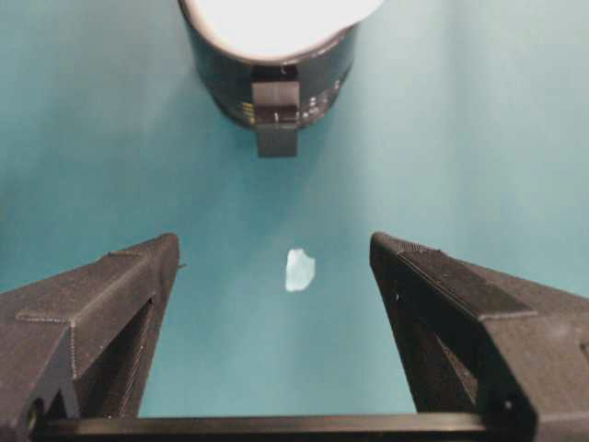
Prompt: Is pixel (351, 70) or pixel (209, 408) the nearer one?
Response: Pixel (209, 408)

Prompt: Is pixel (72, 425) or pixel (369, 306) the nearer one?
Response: Pixel (72, 425)

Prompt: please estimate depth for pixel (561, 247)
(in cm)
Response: 25 centimeters

